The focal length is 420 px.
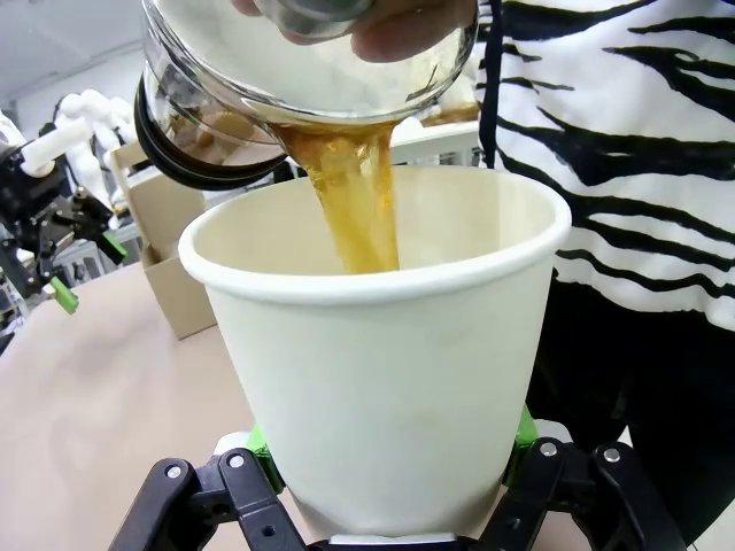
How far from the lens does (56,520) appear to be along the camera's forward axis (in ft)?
0.711

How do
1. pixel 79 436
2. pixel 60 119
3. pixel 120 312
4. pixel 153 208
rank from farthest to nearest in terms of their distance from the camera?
pixel 60 119, pixel 120 312, pixel 153 208, pixel 79 436

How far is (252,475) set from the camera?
91mm

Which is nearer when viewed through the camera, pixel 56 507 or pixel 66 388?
pixel 56 507

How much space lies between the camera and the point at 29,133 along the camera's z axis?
422.4cm

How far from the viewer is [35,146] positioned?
0.265 meters

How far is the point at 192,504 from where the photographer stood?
0.088 m

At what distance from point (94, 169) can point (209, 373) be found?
1.864 metres

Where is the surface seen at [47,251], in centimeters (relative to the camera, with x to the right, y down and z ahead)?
(-31.9, -3.3, 32.9)

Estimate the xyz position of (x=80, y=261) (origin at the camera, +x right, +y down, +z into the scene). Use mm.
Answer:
(-1550, -131, 1887)

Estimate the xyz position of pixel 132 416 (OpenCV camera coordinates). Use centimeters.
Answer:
(-21.4, 11.9, 32.7)

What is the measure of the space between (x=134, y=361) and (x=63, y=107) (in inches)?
72.54

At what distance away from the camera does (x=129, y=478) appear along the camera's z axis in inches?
10.18

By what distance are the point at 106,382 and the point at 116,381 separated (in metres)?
0.017

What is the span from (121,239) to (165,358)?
1.711 metres

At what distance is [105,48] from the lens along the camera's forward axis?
4.074 metres

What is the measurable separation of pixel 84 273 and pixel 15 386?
2025 millimetres

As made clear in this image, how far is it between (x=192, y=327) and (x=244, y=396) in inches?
5.94

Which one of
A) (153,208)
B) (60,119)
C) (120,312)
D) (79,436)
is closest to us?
(79,436)

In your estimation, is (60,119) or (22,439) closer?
(22,439)

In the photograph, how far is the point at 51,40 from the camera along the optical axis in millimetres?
2839

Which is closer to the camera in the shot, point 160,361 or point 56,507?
point 56,507

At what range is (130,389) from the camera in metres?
0.364
